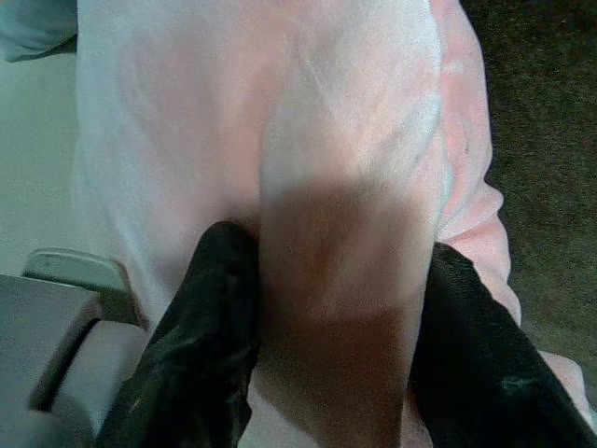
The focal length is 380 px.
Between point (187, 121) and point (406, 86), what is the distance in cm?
5.7

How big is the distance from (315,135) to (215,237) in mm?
28

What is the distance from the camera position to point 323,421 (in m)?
0.072

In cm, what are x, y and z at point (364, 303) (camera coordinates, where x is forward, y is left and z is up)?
(6.7, -1.1, -1.4)

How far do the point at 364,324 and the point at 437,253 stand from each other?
19 mm

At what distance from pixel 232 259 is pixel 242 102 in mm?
38

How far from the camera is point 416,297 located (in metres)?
0.065

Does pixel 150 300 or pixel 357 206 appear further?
pixel 150 300

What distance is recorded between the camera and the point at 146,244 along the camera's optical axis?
11.7 cm

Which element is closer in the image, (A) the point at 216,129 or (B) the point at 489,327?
(B) the point at 489,327

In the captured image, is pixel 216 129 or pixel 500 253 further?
pixel 500 253

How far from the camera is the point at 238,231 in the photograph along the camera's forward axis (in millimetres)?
78

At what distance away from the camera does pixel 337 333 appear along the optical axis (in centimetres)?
6.8

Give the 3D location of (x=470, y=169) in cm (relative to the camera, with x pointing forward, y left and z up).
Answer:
(10.7, -4.8, 1.5)

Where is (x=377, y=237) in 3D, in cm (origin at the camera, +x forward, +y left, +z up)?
(6.6, -1.3, -0.3)

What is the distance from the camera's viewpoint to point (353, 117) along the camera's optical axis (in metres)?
0.068

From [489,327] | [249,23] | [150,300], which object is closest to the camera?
[489,327]

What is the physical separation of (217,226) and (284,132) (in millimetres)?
25

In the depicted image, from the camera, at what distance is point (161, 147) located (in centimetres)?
10.6

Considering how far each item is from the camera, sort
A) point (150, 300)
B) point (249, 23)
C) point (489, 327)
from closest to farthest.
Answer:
1. point (489, 327)
2. point (249, 23)
3. point (150, 300)

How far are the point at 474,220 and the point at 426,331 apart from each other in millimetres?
67

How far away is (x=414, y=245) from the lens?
6.6cm

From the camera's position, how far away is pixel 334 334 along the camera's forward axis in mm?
68
